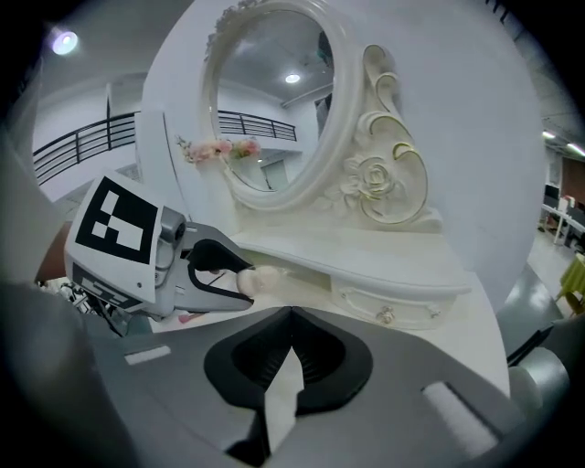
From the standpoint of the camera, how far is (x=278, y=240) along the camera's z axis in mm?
298

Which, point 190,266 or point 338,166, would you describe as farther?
point 338,166

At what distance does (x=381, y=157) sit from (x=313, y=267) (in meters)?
0.206

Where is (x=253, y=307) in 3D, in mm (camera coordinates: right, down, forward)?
(-77, 139, 252)

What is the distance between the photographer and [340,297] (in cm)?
19.8

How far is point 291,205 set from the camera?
1.054ft

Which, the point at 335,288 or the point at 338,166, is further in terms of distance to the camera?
the point at 338,166

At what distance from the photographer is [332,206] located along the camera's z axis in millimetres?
274

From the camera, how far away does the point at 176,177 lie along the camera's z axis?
886 millimetres

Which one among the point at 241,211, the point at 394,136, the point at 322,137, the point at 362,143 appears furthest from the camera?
the point at 241,211

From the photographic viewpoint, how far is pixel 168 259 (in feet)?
0.315

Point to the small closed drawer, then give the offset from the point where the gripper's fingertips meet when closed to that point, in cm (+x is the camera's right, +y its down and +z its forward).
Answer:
(392, 310), offset (13.2, 3.8, 3.2)

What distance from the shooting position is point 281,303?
25.0 centimetres

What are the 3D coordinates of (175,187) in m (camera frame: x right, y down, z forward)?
(-0.947, -0.405, 0.895)

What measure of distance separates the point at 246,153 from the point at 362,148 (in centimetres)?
39.7

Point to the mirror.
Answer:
[275, 101]

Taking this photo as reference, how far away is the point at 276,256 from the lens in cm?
25.6

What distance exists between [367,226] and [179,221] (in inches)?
11.15

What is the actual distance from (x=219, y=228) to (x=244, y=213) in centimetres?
9.8
